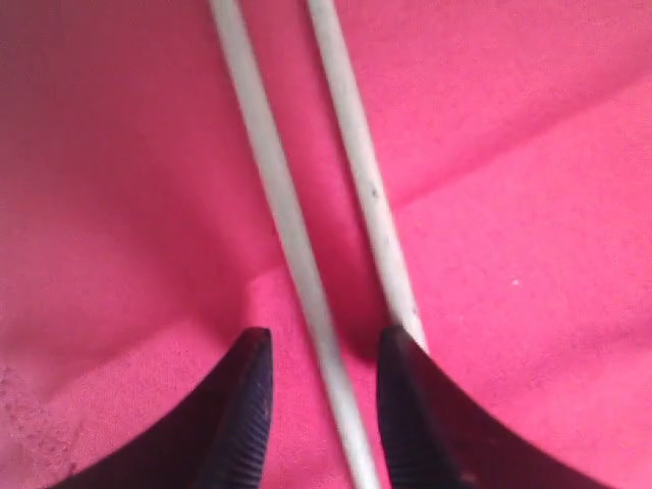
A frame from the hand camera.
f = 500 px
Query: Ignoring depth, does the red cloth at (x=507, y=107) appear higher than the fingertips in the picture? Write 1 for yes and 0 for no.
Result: 1
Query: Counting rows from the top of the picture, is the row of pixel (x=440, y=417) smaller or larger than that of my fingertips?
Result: larger
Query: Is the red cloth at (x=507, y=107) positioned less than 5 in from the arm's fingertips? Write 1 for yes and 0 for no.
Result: 1
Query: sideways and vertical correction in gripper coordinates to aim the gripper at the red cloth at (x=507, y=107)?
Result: 1.6 in to the right, 2.3 in up
